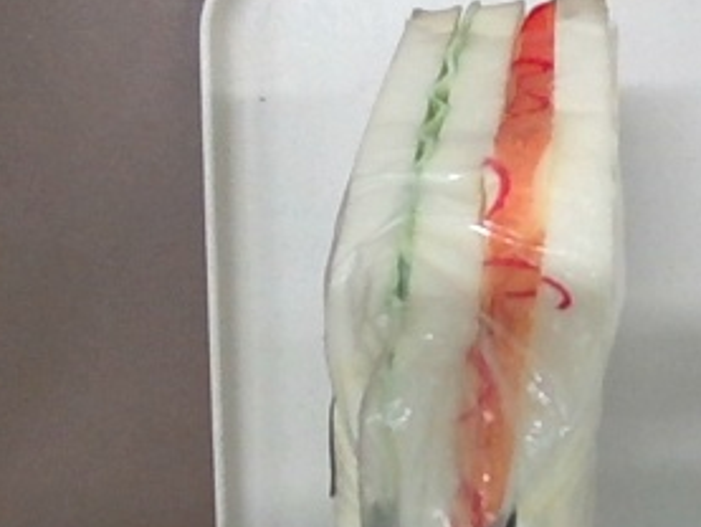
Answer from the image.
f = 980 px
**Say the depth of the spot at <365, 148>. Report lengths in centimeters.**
17.6 cm

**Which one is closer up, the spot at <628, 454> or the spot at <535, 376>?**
the spot at <535, 376>

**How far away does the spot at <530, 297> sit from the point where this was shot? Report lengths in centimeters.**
15.2 cm

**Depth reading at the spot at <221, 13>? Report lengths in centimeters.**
31.2 cm

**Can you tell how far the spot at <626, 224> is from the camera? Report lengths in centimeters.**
30.4 cm

